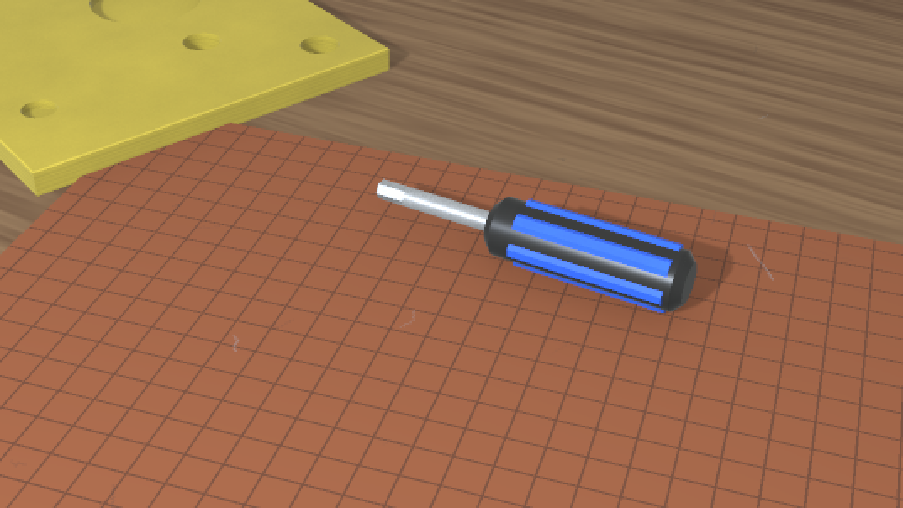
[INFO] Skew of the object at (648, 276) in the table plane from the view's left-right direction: 28°
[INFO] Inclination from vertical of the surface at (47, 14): 90°
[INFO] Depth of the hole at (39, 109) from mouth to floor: 3 mm
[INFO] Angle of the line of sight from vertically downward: 54°
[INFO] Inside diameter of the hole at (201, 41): 15 mm
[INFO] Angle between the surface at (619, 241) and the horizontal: 8°
